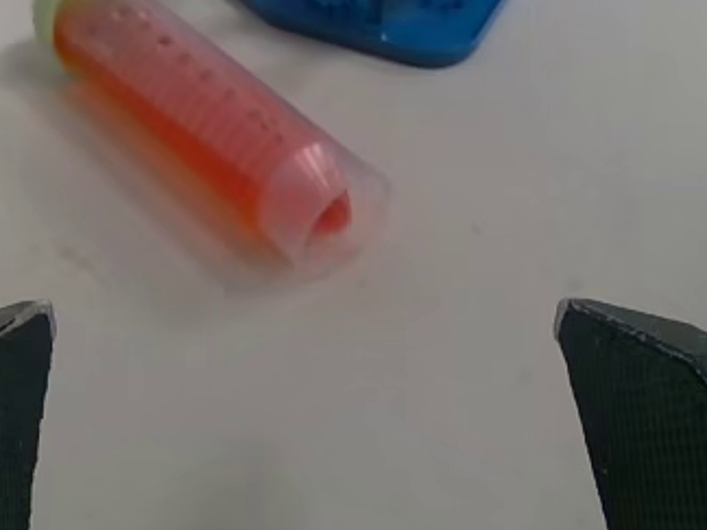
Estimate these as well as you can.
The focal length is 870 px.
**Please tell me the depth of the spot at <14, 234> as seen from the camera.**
About 19.3 cm.

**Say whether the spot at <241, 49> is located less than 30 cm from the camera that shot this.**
Yep.

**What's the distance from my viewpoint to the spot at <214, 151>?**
About 19.3 cm.

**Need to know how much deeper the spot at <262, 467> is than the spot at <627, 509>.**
About 6.5 cm.

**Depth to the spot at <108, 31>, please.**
About 21.4 cm.

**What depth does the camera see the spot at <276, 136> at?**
About 19.0 cm.

